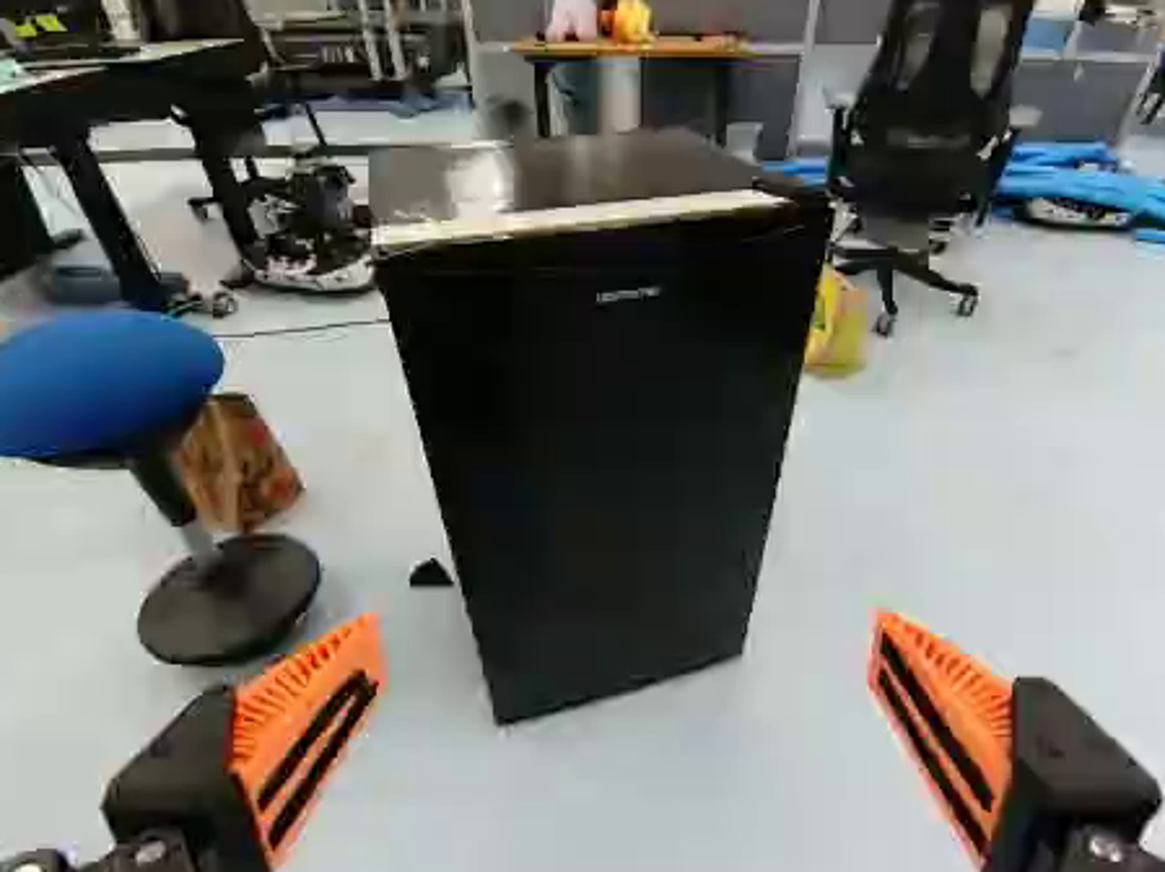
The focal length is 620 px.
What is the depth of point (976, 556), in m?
1.300
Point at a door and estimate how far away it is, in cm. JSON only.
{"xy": [603, 481], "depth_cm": 75.0}
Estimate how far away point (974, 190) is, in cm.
200.9
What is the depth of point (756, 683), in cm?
107.8
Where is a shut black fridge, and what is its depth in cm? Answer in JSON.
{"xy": [598, 377], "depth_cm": 65.7}
